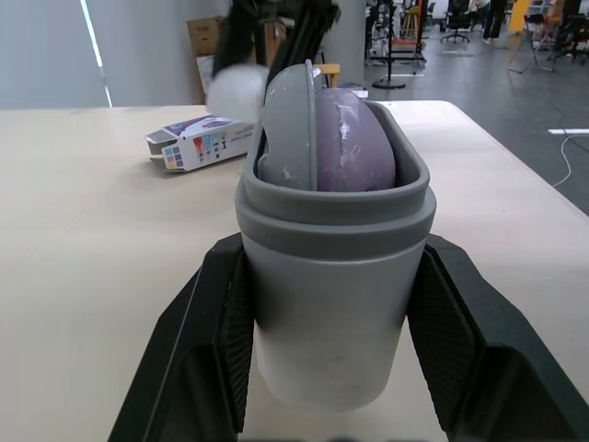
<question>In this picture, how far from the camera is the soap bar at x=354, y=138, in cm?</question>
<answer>7.3 cm</answer>
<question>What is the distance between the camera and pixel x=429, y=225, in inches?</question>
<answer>2.8 in</answer>
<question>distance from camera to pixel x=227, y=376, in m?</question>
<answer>0.063 m</answer>
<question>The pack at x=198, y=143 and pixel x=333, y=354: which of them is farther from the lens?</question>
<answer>The pack at x=198, y=143</answer>
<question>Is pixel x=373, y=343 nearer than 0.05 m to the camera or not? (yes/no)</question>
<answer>No</answer>
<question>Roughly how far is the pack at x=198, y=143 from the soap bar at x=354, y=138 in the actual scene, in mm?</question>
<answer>301 mm</answer>
